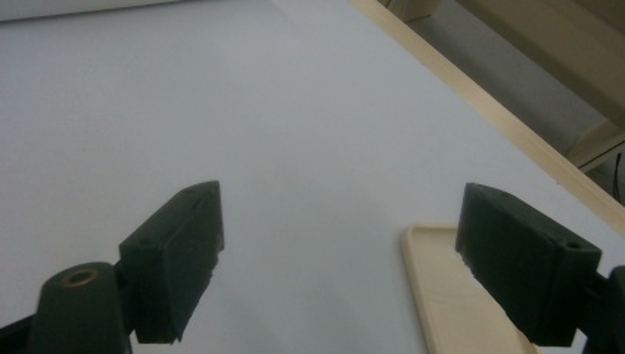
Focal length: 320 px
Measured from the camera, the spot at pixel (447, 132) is 33.3 cm away.
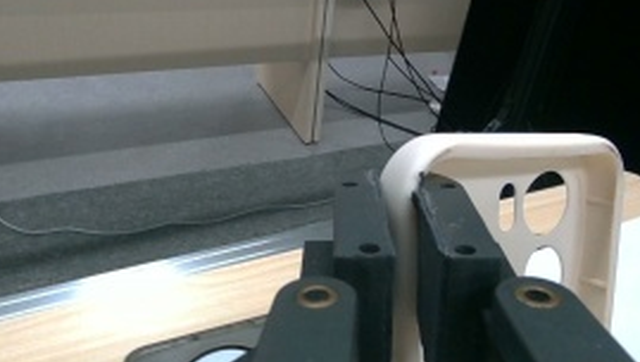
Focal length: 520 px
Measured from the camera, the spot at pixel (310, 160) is 178.6 cm away.
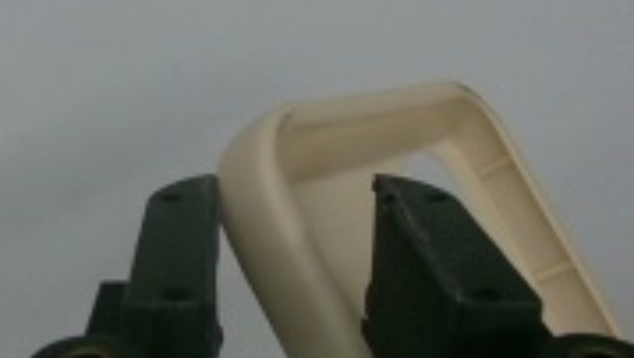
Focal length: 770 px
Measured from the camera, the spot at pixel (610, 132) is 29.7 cm away.
